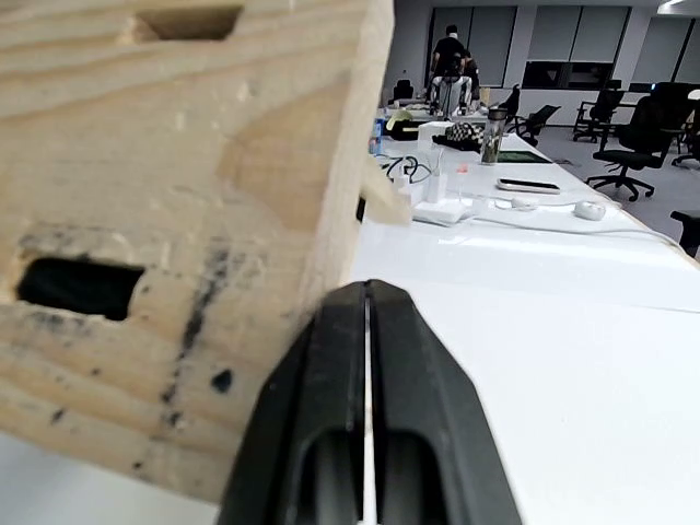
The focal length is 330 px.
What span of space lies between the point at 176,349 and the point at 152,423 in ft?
0.061

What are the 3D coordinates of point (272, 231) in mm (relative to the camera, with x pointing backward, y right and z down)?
(-86, -21, -12)

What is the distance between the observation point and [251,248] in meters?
0.086

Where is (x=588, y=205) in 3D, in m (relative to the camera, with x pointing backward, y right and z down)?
(-0.750, 0.527, -0.164)

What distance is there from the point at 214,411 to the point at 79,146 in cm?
8.7

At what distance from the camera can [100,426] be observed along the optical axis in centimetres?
8.3

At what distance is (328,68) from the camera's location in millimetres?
91

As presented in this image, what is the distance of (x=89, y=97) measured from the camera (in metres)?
0.099

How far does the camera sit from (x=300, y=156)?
0.291ft

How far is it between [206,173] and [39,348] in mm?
64

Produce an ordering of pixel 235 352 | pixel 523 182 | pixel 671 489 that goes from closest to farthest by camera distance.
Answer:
pixel 235 352 → pixel 671 489 → pixel 523 182

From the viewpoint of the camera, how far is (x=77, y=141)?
98 millimetres

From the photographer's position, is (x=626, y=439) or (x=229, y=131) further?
(x=626, y=439)

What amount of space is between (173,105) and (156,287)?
52mm

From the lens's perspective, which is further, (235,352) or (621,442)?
(621,442)

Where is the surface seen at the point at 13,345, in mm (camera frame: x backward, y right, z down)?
(-89, -93, 18)

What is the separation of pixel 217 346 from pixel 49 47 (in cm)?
11.3

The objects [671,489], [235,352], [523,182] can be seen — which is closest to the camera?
[235,352]

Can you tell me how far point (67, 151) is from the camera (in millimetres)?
98

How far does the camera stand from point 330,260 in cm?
9.6

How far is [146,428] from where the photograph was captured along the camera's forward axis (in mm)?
81

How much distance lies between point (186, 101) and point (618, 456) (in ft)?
1.155

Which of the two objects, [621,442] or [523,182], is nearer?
[621,442]
